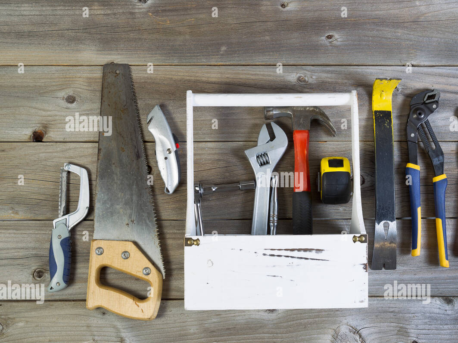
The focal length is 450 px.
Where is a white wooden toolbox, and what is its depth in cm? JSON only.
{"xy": [278, 253], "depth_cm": 68.5}
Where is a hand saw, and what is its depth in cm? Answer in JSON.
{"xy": [123, 206], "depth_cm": 77.5}
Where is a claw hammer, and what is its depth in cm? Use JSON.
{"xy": [301, 159], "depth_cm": 73.5}
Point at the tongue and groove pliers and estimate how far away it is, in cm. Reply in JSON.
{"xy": [412, 171], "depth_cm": 77.4}
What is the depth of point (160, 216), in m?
0.796
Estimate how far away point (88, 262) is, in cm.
79.0
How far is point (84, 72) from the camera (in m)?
0.806
